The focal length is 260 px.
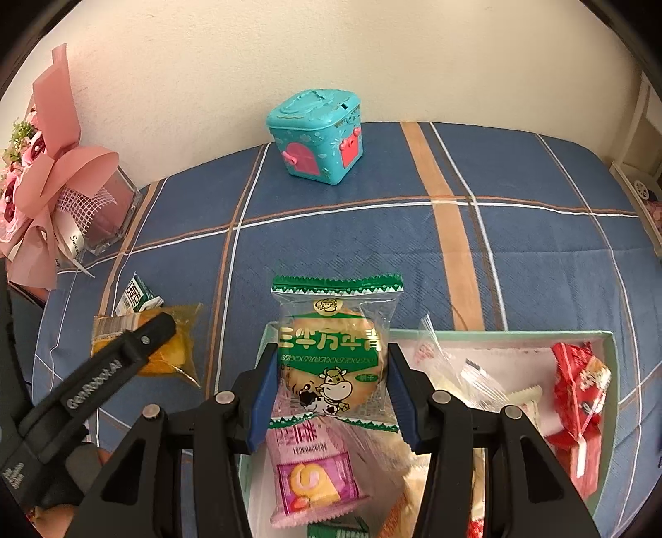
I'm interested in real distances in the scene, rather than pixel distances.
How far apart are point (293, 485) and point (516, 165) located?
1.280 feet

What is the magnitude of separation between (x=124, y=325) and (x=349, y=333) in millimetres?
196

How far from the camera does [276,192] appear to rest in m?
0.269

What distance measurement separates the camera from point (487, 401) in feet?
0.460

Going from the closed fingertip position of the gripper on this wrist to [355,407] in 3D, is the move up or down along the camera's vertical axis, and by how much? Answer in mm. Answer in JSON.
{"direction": "down", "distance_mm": 18}

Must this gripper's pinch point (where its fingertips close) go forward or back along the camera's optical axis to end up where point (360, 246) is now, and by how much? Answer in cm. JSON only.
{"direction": "forward", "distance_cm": 8.7}

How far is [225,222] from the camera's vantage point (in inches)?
10.34

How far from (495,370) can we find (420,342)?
7.1 centimetres

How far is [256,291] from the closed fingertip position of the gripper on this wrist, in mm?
114

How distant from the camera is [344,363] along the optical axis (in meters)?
0.105

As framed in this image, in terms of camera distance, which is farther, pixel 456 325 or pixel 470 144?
pixel 470 144

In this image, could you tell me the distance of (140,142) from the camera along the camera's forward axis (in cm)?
28.6

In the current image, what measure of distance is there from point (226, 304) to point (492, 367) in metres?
0.230

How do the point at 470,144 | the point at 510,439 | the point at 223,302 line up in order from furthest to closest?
the point at 470,144 → the point at 223,302 → the point at 510,439

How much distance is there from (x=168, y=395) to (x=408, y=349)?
0.719 feet

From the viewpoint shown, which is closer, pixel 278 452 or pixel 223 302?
pixel 278 452

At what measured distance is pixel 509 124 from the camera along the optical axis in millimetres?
263

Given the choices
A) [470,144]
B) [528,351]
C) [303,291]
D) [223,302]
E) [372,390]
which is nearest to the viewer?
[372,390]

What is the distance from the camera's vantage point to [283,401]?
106mm

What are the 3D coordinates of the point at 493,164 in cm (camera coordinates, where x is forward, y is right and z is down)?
(23.6, 19.9, -14.4)

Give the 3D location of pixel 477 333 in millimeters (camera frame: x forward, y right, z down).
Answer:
(143, 95, 32)

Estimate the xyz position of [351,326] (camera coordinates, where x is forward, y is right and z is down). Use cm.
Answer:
(11.1, 0.9, 1.9)

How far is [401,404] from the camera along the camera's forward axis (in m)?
0.083

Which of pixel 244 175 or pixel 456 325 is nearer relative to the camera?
pixel 456 325

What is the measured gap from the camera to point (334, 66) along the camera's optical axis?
9.06 inches

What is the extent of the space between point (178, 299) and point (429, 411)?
0.251m

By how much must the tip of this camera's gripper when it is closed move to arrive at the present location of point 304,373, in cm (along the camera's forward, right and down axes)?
(-2.4, -1.2, 0.2)
